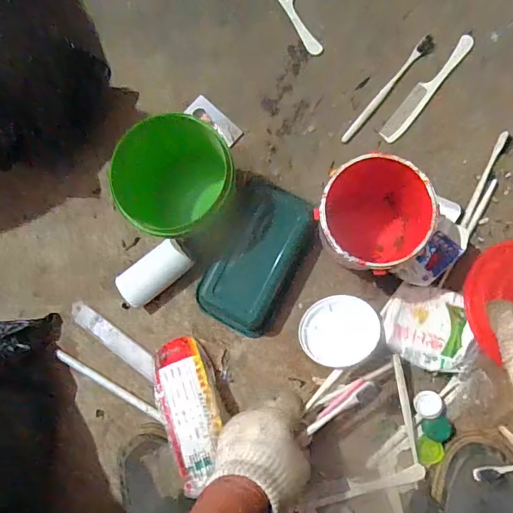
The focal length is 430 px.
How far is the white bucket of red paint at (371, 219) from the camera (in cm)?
47.9
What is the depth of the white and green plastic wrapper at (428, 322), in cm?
50.3
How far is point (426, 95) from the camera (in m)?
0.537
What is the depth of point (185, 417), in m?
0.492
